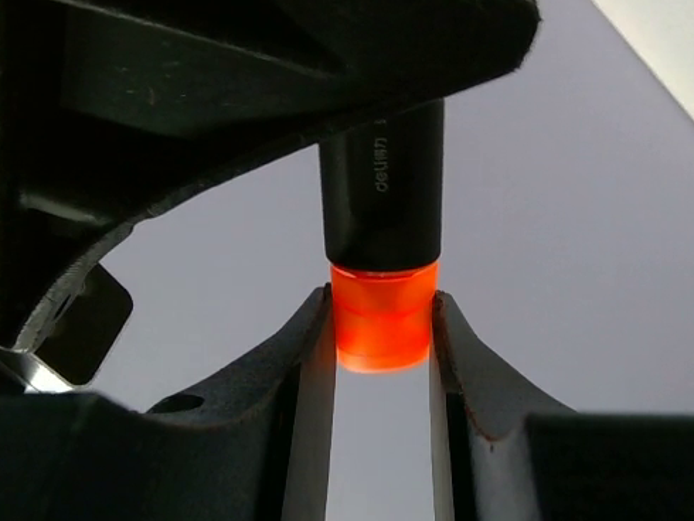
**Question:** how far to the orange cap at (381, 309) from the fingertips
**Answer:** 0.6 inches.

